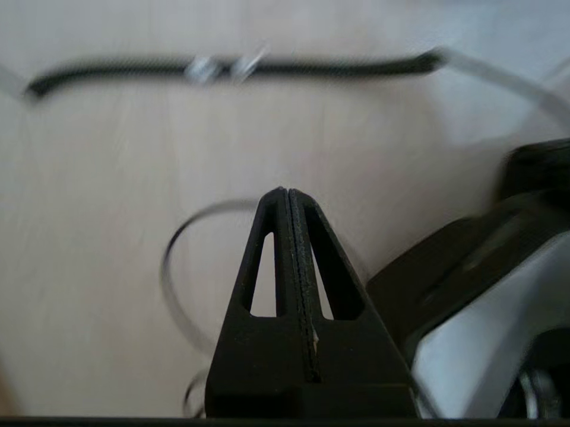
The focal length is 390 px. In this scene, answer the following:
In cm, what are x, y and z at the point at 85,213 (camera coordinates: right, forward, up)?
(-30.2, 55.5, 0.1)

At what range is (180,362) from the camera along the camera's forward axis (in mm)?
660

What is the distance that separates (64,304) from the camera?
2.009 ft

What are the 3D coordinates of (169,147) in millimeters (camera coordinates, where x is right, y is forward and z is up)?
(-162, 524, 92)

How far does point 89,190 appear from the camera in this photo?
543mm

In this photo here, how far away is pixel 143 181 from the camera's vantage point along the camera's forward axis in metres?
0.540

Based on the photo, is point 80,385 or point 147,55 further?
point 80,385

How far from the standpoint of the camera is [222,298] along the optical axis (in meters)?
0.612

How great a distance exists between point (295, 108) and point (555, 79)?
327 millimetres

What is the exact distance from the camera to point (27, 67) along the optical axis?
0.481 m

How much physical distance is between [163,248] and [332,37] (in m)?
0.380

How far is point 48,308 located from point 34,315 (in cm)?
3.3

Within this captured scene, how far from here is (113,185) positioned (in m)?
0.541

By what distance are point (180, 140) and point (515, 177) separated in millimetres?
442

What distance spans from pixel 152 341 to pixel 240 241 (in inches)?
9.94

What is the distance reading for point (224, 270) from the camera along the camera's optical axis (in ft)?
1.946

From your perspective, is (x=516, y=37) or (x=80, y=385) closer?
(x=516, y=37)

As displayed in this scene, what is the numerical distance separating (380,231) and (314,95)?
0.218 meters

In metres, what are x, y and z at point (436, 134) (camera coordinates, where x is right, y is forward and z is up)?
(0.199, 0.528, 0.105)

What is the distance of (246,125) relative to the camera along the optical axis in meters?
0.516
